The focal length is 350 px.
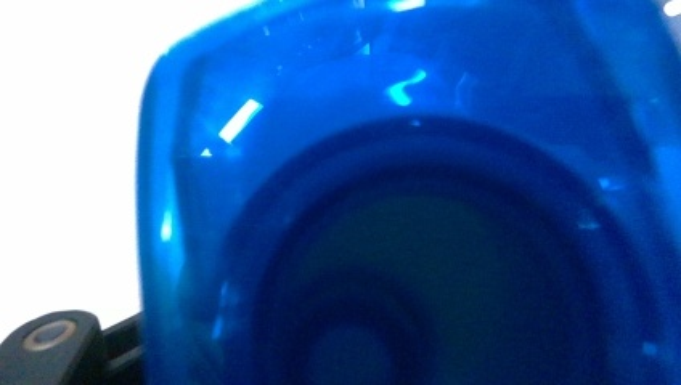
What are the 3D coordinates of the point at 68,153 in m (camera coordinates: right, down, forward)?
(-0.153, -0.022, 0.194)

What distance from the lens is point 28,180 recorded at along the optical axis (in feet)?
0.638

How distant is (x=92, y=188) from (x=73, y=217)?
0.019 m

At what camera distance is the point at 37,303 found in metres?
0.189

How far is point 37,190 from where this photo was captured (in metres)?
0.194

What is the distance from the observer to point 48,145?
0.195m

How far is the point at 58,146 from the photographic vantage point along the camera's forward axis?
0.640 ft

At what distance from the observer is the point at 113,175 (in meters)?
0.192

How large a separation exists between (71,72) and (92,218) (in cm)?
8.5

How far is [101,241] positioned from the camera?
190 mm

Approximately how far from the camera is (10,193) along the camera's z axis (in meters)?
0.194

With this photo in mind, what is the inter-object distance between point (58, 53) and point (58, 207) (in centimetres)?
8.9

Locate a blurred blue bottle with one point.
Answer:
(416, 199)

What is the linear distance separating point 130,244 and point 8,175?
83mm

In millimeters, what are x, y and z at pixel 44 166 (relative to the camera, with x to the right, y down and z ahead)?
(-167, -15, 195)
